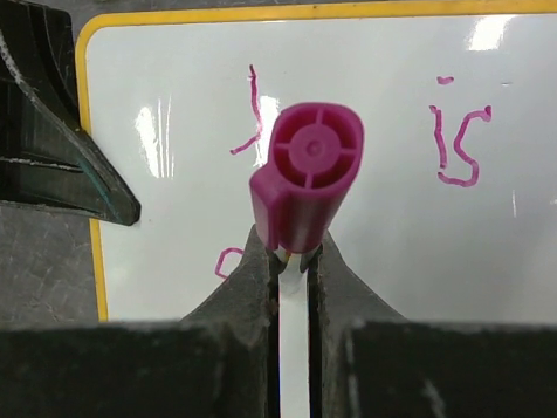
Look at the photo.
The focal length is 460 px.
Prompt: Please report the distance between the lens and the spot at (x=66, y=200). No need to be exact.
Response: 24 cm.

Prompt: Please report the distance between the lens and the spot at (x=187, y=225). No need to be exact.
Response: 23 cm.

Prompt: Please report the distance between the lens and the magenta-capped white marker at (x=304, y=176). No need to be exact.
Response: 6 cm.

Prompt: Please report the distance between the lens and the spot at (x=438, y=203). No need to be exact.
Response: 18 cm.

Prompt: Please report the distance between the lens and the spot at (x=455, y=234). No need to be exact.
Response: 18 cm.

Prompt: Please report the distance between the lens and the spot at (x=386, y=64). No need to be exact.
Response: 17 cm.

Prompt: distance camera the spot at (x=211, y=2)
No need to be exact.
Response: 42 cm.

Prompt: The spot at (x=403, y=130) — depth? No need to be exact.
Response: 18 cm.

